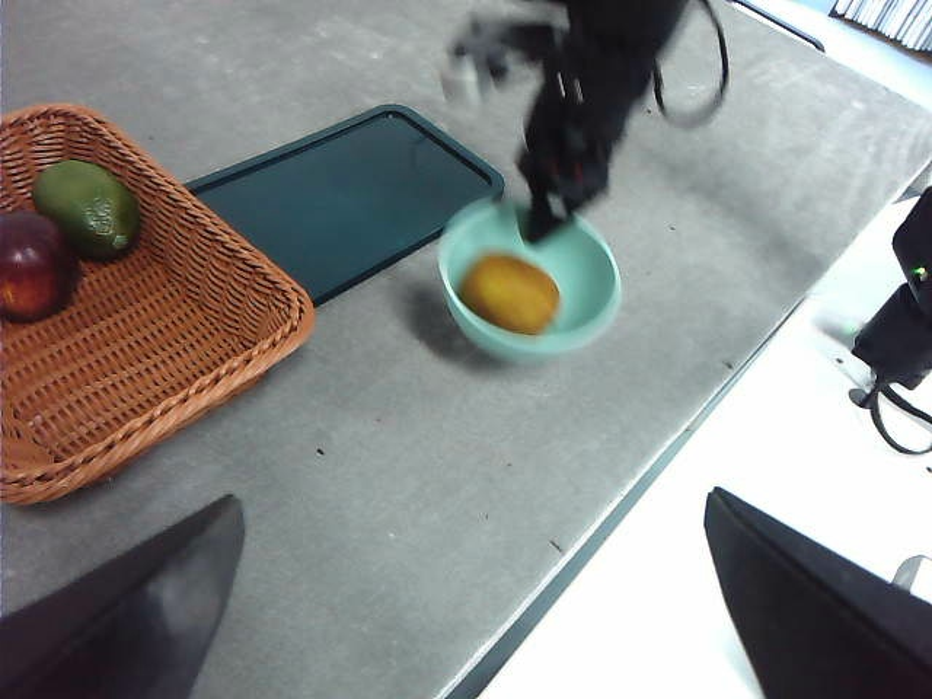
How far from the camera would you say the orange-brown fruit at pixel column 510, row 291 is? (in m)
0.458 meters from the camera.
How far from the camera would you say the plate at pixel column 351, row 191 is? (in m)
0.574 meters from the camera.
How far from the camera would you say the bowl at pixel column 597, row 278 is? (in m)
0.478 meters from the camera.
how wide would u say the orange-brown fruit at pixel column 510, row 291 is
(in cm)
That'd be about 7.0 centimeters.
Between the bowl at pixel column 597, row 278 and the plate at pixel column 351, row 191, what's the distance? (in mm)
Roughly 234 millimeters.
